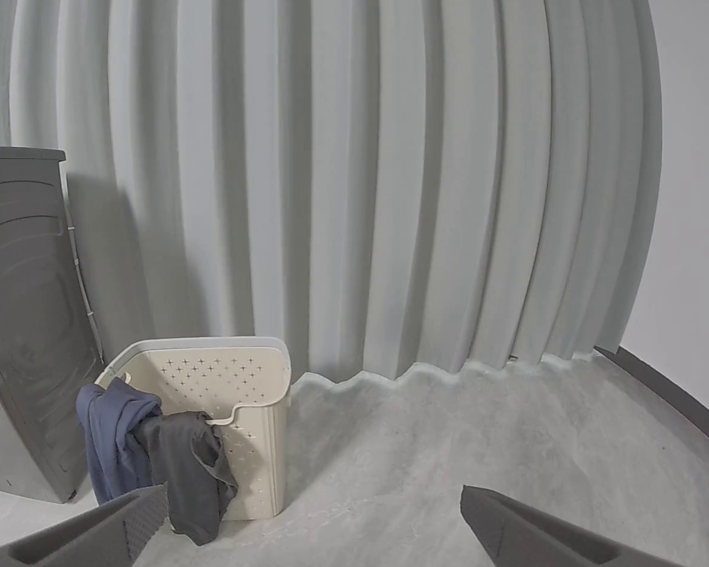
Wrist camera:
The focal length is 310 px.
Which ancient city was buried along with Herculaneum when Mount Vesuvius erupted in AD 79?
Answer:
Pompeii was buried in that eruption.
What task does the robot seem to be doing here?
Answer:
It seems to be handling laundry, probably picking up the clothes hanging over the basket.
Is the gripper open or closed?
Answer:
The gripper is open, with its two jaws wide apart.
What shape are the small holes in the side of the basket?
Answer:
The small holes look like little crosses or four-pointed stars.
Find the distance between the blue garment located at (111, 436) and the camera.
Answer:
About 358 mm.
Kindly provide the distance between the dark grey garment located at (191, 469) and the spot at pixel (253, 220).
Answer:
About 707 mm, straight-line.
